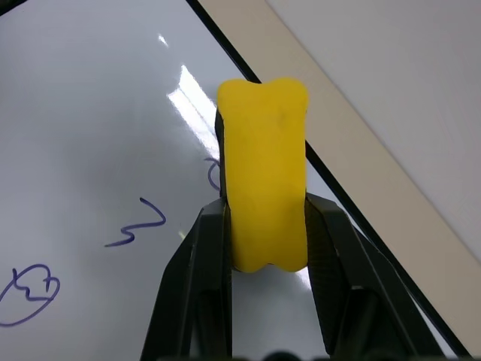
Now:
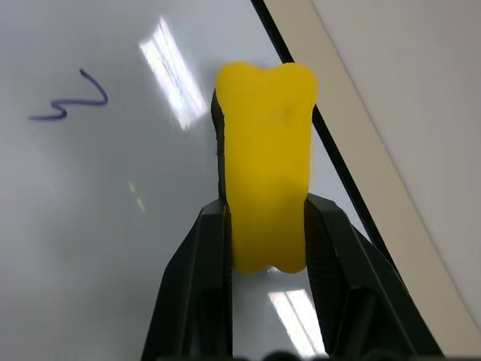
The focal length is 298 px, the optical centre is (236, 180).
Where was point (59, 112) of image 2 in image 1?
[128, 236]
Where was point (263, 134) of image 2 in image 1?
moved
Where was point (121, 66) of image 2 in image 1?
[173, 189]
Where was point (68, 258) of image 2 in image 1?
out of view
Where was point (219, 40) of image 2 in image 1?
hidden
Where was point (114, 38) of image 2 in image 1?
[164, 168]
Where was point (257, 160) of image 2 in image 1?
moved
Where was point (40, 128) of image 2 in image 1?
[114, 253]
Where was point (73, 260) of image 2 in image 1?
out of view
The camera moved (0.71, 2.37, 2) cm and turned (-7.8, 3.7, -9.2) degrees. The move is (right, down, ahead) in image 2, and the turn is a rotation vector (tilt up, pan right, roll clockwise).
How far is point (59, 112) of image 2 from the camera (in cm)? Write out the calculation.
Same point in image 1: (128, 236)
Lens distortion: small
Without the rotation = (128, 236) rotated by (7.8, -3.7, 9.2) degrees = (103, 176)
Parallax in y = 176 - 112 = 64 px
Pixels from centre = 176 - 180 = -4 px
Depth = (focal length × move down - pixels from centre × move ahead) / parallax = (298 × 2.37 - (-4) × 2) / 64 = (706.26 - (-8)) / 64 = 714.26 / 64 = 11.2 cm
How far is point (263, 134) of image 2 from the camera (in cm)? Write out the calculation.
Same point in image 1: it moved, so can't triangulate
Estimated depth ≈ 9.3 cm
